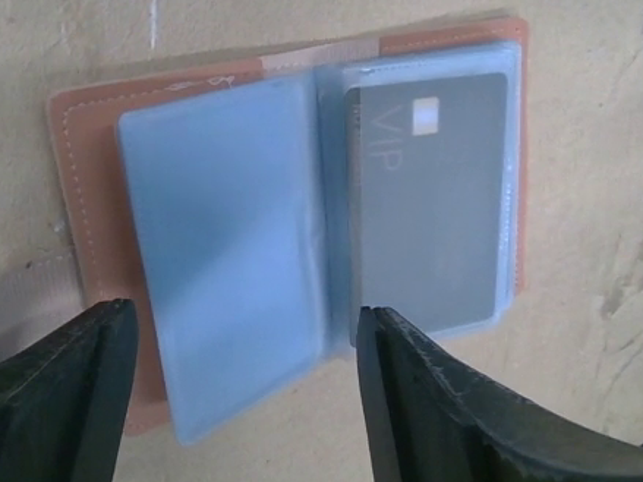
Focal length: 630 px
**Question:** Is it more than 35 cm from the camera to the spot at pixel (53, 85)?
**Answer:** no

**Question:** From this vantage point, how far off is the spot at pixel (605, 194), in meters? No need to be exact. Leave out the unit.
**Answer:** 0.28

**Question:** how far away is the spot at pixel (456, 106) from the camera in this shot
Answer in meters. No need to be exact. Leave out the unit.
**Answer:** 0.19

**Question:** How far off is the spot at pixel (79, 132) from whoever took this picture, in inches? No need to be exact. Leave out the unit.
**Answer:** 6

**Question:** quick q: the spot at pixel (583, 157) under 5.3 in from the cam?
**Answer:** no

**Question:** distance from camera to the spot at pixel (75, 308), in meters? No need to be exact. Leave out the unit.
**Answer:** 0.17

